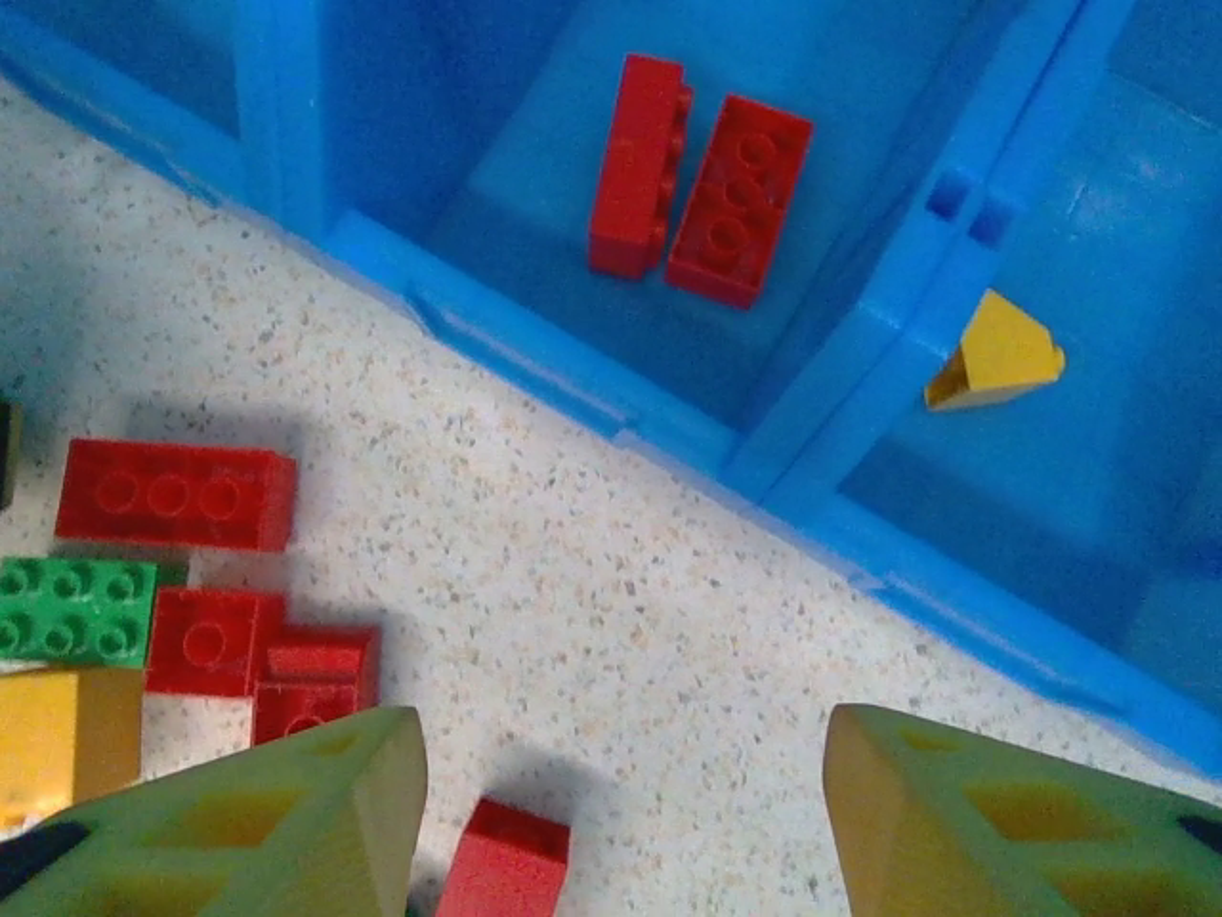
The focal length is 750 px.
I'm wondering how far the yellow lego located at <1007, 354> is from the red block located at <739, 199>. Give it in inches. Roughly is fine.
about 4 inches

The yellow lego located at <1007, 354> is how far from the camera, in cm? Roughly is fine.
about 23 centimeters

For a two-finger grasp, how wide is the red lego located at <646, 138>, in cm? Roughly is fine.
about 2 centimeters

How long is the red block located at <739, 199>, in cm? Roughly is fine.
about 7 centimeters

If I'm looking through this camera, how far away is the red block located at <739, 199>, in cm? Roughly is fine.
about 25 centimeters

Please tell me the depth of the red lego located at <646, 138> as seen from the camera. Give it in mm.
about 237 millimeters

